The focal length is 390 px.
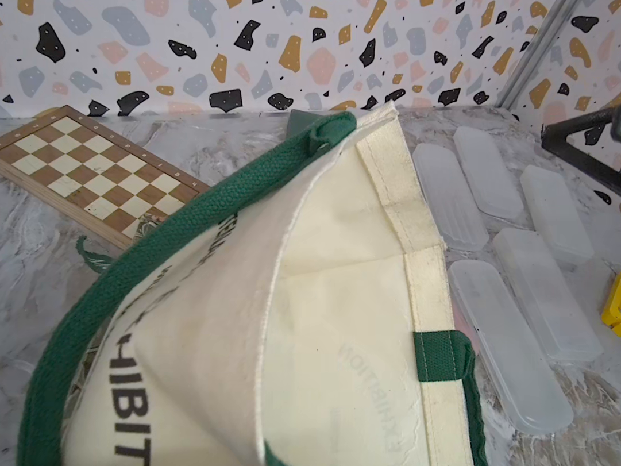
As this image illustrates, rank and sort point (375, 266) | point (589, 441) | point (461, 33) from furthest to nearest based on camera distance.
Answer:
point (461, 33)
point (589, 441)
point (375, 266)

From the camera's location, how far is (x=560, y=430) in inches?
16.45

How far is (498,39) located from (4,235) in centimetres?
91.1

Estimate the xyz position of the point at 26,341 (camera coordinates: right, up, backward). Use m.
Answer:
(-0.261, -0.094, -0.335)

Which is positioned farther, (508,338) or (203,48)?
(203,48)

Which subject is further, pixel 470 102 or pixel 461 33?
pixel 470 102

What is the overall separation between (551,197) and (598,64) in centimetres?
30.5

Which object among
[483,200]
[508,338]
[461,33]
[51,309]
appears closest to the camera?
[51,309]

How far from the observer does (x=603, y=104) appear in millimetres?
820

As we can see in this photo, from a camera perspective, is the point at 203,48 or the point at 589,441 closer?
the point at 589,441

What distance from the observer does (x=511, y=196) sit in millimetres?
695

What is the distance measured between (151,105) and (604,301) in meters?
0.74

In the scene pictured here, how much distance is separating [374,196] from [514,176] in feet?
2.01

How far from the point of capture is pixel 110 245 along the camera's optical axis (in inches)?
16.78

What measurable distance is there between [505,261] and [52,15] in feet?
2.22

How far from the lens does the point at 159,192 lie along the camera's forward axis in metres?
0.46

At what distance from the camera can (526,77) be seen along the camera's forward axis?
37.04 inches

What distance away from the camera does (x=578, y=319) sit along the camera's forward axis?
1.714ft

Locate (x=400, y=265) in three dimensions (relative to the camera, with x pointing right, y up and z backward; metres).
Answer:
(0.065, -0.024, -0.284)

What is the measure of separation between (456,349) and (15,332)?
38.3cm

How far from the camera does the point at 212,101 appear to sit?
0.67 metres

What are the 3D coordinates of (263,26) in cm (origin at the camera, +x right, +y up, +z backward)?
(-7.3, 28.6, -62.9)

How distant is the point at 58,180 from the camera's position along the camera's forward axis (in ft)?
1.41
